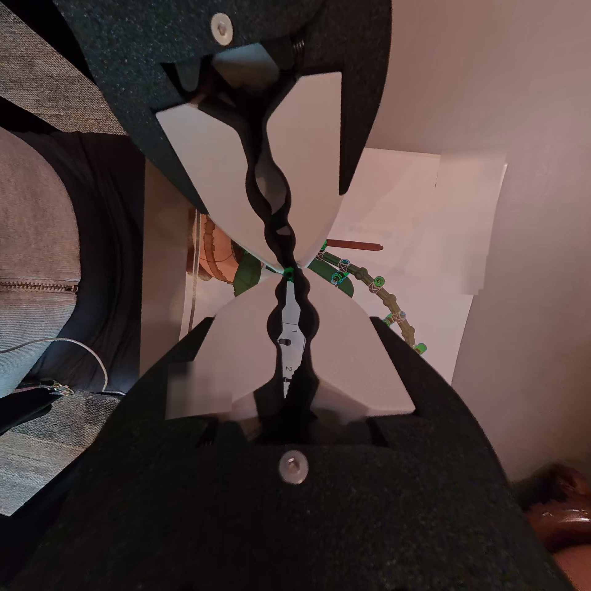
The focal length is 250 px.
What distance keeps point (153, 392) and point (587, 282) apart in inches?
8.40

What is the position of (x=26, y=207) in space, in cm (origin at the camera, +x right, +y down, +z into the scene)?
(-22.9, -7.5, 21.1)

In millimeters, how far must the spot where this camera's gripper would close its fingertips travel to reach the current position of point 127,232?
248

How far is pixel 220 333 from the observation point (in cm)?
8.7

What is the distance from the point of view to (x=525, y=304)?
142 millimetres

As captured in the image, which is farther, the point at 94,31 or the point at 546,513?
the point at 546,513

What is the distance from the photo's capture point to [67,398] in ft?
3.49

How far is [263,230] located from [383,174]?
80 mm

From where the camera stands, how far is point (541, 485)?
6.05 inches

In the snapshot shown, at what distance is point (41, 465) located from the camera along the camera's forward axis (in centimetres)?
112.8

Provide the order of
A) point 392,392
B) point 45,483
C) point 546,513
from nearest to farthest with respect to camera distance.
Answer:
point 392,392
point 546,513
point 45,483

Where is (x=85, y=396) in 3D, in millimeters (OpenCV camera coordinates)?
(-887, 428, 1049)

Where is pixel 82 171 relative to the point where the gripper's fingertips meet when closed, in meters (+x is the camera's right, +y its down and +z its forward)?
(-0.237, -0.128, 0.133)

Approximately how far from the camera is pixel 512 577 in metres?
0.04

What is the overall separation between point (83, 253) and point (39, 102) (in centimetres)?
118.2

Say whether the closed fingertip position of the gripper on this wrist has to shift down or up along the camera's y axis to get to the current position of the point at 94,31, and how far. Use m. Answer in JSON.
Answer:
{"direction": "up", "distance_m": 0.063}

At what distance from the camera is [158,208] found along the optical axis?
0.535 feet

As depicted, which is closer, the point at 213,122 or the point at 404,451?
the point at 404,451

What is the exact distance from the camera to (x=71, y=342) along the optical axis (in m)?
0.27

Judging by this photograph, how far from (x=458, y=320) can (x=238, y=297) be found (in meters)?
0.13

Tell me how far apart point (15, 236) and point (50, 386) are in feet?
0.65

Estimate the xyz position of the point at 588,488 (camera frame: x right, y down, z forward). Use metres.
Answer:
(0.161, 0.106, 0.137)

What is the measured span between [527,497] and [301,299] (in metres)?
0.19

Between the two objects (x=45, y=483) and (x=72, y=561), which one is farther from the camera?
(x=45, y=483)

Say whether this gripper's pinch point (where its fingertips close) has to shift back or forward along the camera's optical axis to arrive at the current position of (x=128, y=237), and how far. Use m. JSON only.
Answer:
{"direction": "forward", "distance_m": 0.144}

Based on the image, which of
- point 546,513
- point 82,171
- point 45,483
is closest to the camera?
point 546,513

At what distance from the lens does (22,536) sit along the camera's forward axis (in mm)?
244
